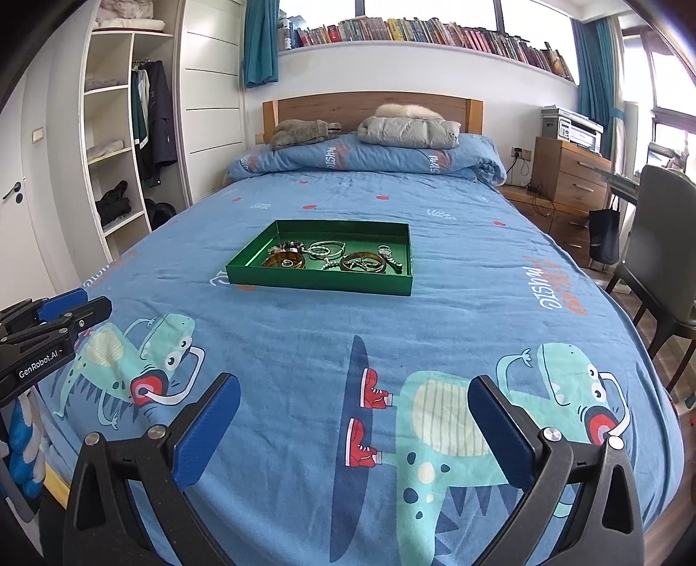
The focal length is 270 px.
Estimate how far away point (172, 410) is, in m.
0.235
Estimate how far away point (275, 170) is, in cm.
136.4
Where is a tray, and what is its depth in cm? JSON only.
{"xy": [317, 280], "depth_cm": 39.5}
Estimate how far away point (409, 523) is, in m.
0.151
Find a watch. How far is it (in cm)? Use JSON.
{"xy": [387, 254], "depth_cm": 47.4}
